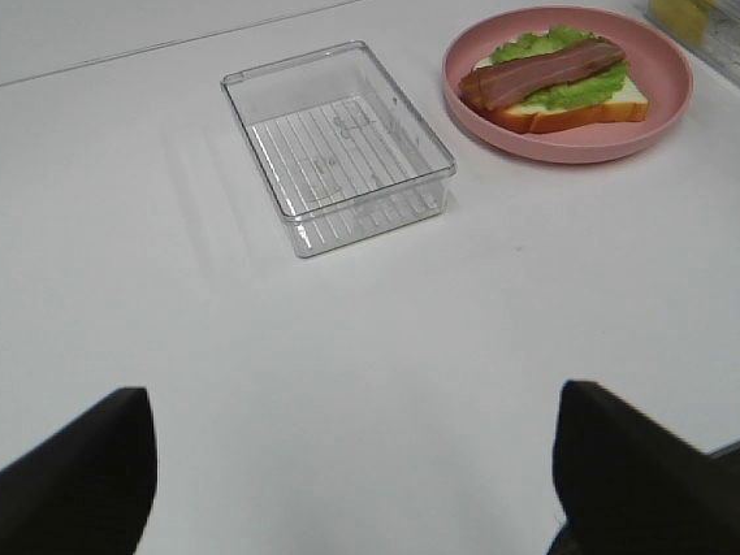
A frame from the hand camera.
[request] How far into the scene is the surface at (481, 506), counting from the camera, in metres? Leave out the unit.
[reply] 0.356
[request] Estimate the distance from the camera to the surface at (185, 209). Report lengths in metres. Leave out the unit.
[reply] 0.512
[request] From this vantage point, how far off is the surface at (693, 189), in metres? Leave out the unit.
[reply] 0.506
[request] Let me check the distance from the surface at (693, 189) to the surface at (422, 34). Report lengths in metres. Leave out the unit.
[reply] 0.312
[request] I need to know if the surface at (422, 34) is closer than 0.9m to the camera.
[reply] yes
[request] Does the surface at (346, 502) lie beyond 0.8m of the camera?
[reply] no
